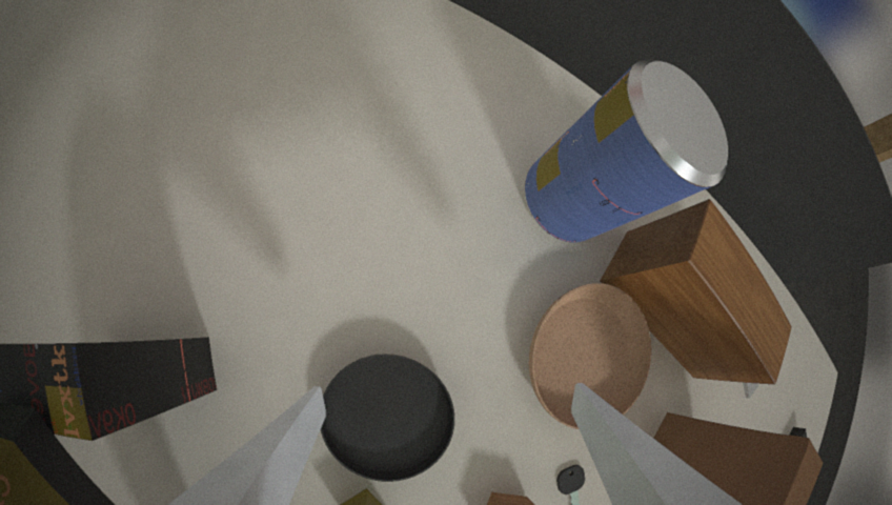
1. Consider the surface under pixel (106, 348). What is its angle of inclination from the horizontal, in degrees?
approx. 90°
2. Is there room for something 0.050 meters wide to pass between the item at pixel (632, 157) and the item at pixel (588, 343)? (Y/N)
N
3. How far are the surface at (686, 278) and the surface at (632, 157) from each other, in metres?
approx. 0.082 meters
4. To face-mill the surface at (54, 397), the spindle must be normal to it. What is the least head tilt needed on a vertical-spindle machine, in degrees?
approx. 0°
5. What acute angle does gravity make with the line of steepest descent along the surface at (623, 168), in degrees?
approx. 0°
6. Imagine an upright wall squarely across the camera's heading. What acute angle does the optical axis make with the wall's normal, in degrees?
approx. 74°
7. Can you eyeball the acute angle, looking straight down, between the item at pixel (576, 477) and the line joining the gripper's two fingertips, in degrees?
approx. 79°
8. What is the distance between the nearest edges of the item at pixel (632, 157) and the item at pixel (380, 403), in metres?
approx. 0.114 meters
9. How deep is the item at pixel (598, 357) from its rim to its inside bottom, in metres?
approx. 0.016 meters
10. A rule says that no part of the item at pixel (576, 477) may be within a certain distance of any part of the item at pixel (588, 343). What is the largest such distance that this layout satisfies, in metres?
approx. 0.034 meters
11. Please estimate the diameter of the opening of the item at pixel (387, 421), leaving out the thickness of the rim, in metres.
approx. 0.073 meters
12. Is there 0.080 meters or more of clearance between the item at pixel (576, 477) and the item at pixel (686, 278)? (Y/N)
Y
